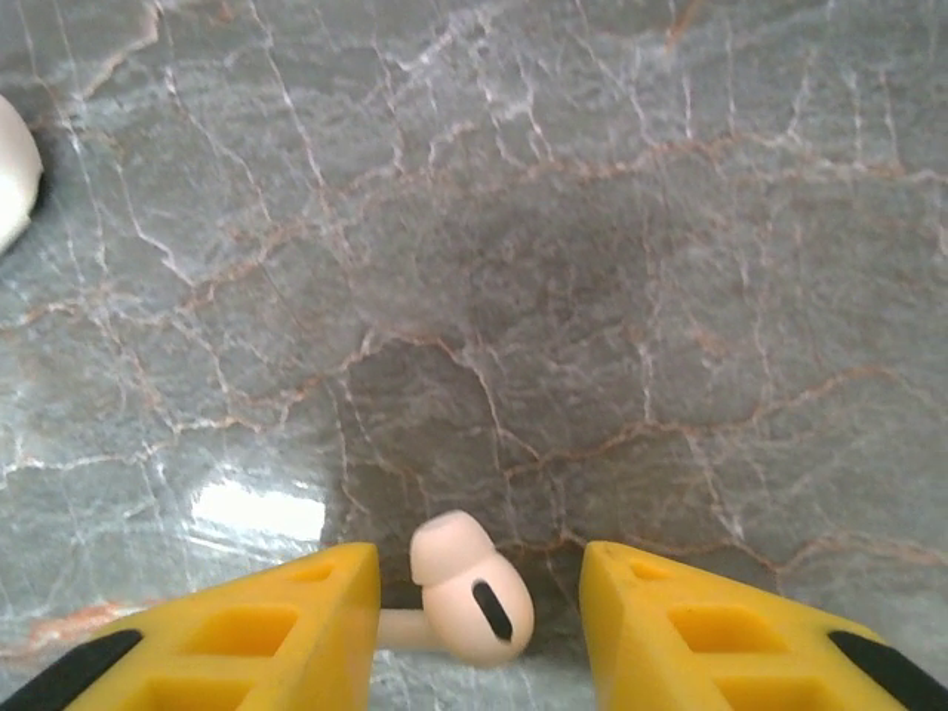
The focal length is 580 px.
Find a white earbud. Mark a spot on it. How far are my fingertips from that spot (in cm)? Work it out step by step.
Where the fingertips would meet: at (482, 568), depth ≈ 9.3 cm
White earbud: at (476, 615), depth ≈ 8.6 cm
Ahead = object depth - fingertip depth = 8.6 - 9.3 = -0.7 cm
Right of the fingertips ≈ -0.1 cm
Down from the fingertips ≈ 0.4 cm
Total distance = sqrt(ahead^2 + right^2 + down^2) = sqrt((-0.7)^2 + (-0.1)^2 + 0.4^2) = 0.8 cm
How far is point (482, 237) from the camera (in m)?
0.087
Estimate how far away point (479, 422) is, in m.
0.091
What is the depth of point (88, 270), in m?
0.095
